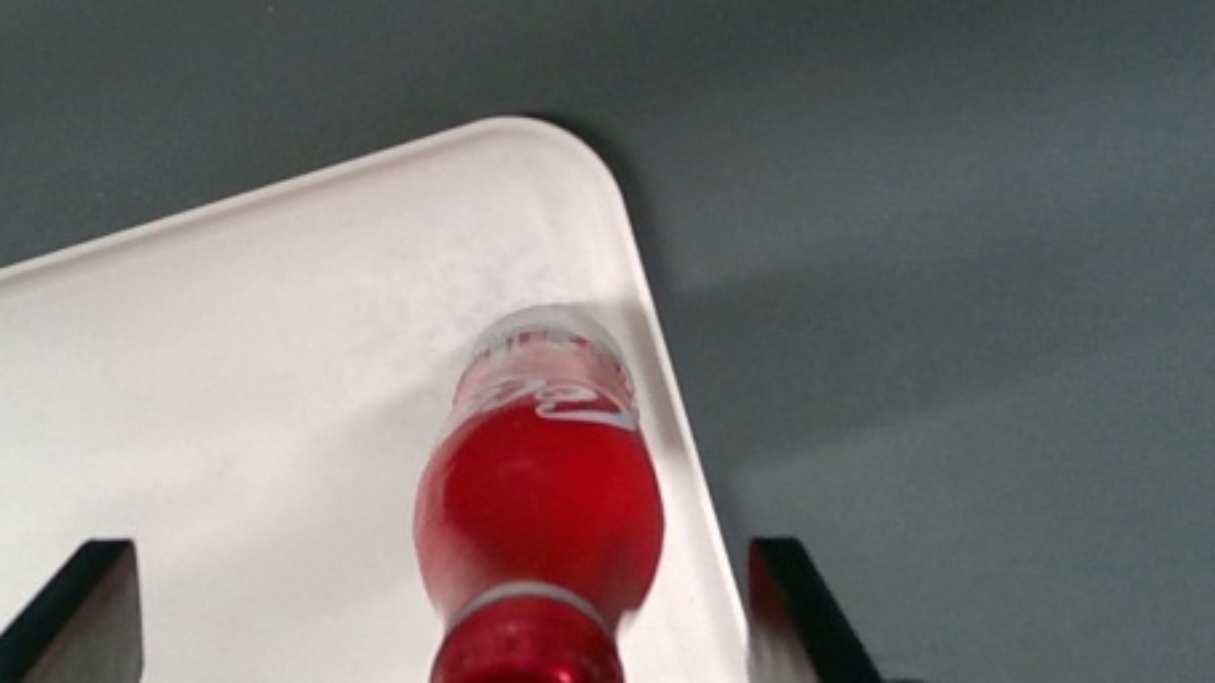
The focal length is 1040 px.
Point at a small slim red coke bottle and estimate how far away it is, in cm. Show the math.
Pixel: (541, 510)
Endpoints: (421, 571), (654, 571)
Size in pixels = 654 - 421 = 233 px
True size ~ 4.6 cm
Depth = focal length * true size / size in pixels = 1040 * 4.6 / 233 = 20.5 cm
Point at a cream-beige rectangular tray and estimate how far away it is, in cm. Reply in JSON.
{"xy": [212, 384], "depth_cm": 31.6}
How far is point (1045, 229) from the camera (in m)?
0.305
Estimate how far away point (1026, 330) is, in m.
0.308
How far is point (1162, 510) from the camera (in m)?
0.312
